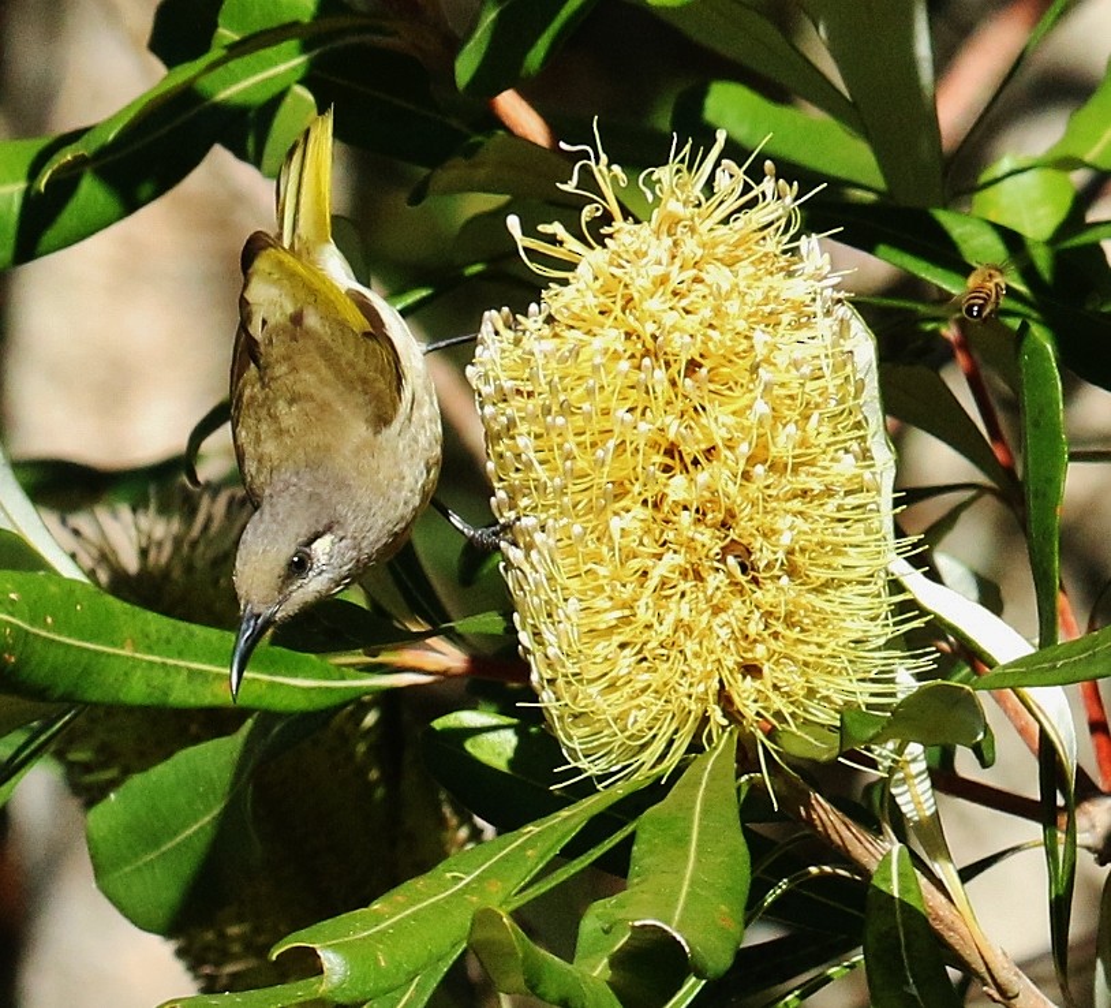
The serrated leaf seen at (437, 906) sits 455 mm from the camera.
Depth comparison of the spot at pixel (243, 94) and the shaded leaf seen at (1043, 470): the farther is the spot at pixel (243, 94).
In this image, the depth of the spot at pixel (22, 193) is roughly 581 mm.
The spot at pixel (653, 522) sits 513 mm from the camera.
